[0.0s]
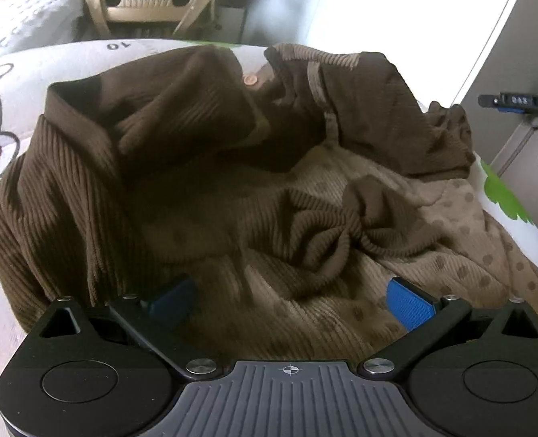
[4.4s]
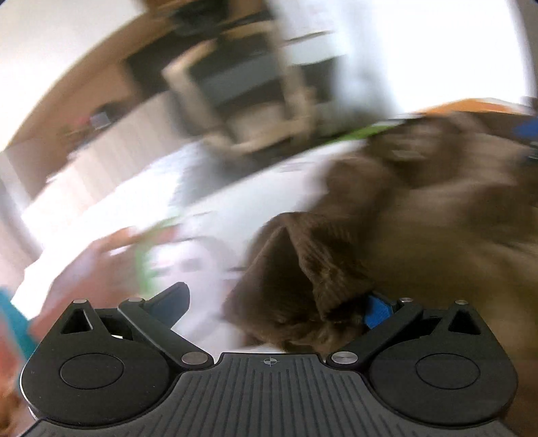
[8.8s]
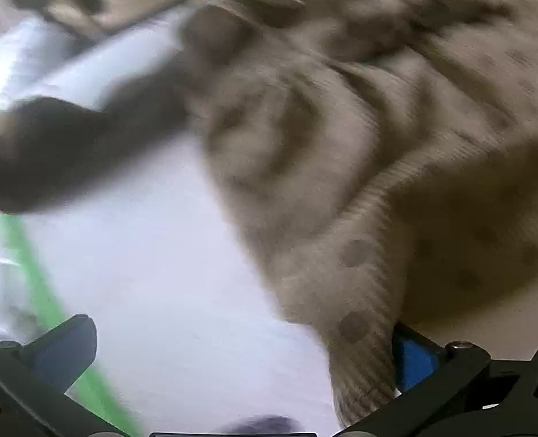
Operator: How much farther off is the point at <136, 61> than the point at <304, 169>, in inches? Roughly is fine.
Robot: 7 inches.
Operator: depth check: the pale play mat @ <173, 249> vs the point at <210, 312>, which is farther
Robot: The pale play mat @ <173, 249>.
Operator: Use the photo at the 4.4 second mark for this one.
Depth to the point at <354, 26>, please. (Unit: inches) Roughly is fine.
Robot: 39 inches.
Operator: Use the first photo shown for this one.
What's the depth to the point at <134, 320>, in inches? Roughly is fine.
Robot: 3 inches.
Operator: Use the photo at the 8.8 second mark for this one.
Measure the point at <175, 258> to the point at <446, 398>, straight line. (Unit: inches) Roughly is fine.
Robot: 7 inches.
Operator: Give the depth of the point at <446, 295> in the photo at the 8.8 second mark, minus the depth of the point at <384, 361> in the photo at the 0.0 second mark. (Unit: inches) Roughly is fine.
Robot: 4 inches.
